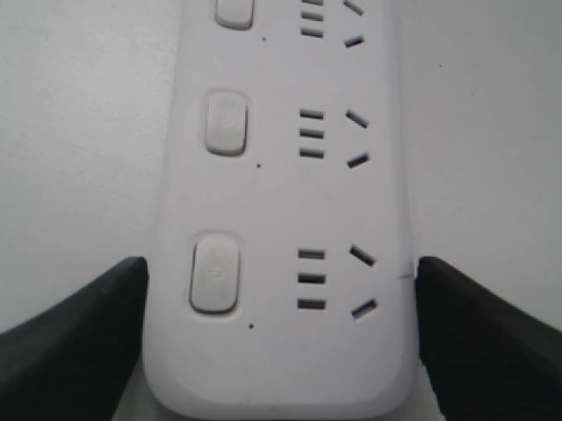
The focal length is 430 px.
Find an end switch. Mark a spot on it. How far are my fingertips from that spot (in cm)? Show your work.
Where the fingertips would meet: pixel (285, 306), depth ≈ 12.0 cm
End switch: pixel (215, 273), depth ≈ 10.8 cm
Ahead = object depth - fingertip depth = 10.8 - 12.0 = -1.2 cm
Right of the fingertips ≈ -1.8 cm
Down from the fingertips ≈ -1.1 cm
Total distance = √(ahead² + right² + down²) = √((-1.2)² + (-1.8)² + (-1.1)²) = 2.4 cm
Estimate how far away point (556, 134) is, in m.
0.180
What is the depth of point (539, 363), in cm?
6.8
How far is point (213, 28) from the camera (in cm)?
13.0
